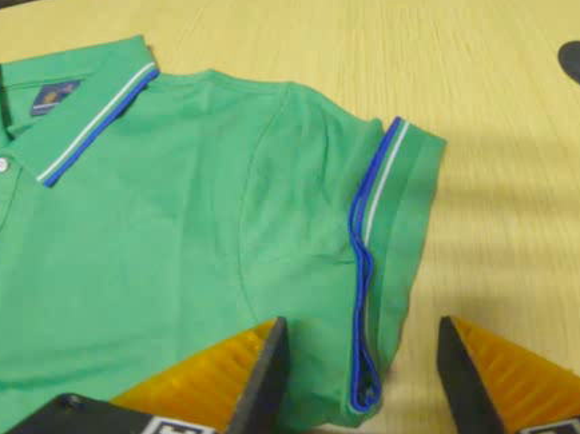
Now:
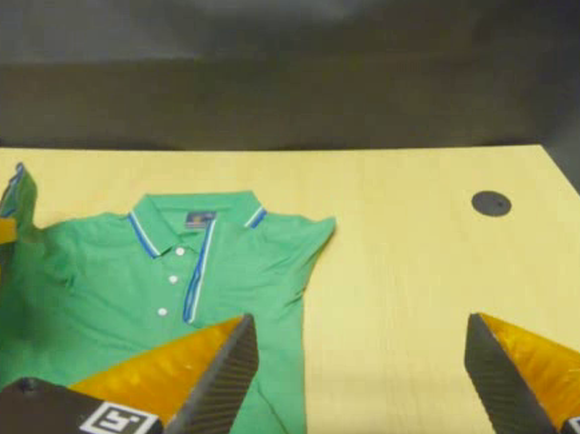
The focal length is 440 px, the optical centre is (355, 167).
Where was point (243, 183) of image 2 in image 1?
[144, 27]
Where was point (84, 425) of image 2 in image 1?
on the gripper
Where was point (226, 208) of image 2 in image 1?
[92, 73]
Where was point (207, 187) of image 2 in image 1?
[88, 39]
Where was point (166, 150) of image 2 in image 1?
out of view
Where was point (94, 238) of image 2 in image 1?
out of view
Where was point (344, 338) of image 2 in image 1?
hidden
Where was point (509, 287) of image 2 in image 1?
out of view
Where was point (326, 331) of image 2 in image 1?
hidden
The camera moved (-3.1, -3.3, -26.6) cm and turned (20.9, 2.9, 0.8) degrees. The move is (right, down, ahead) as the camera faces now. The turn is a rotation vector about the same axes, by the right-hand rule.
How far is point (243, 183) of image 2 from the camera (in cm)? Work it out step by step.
Match in image 1: (144, 27)
Lens distortion: too large to triangulate
Depth by eye ≈ 56.3 cm
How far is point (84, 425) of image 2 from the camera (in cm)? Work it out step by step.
Match in image 1: it moves with the camera, so can't triangulate
Depth by eye ≈ 6.2 cm
